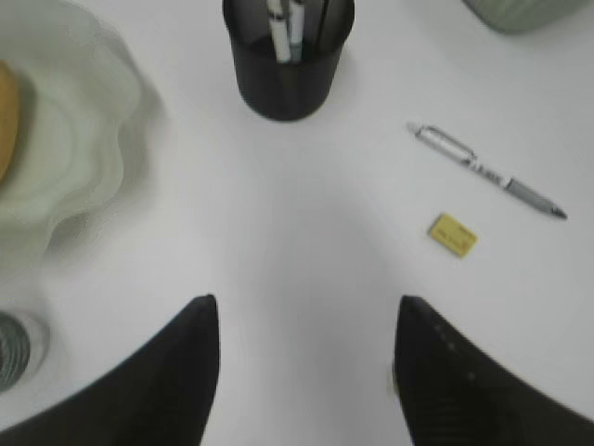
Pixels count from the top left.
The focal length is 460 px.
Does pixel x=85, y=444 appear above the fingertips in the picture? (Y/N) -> N
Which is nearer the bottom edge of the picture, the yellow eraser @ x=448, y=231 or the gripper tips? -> the gripper tips
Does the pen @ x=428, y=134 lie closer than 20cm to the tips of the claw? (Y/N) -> N
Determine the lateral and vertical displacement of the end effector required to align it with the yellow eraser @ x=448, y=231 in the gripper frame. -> right by 11.2cm / down by 6.9cm
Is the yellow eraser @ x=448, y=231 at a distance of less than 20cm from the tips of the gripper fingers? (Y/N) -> N
